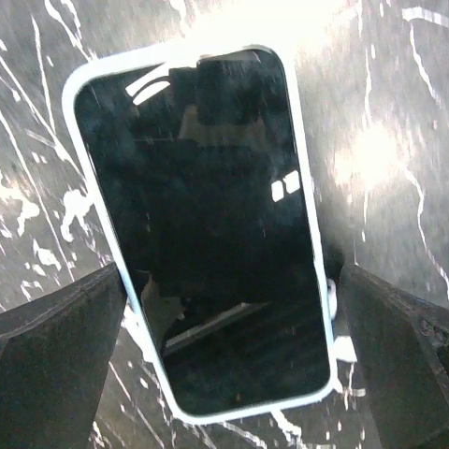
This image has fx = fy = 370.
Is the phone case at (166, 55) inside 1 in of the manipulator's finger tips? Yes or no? No.
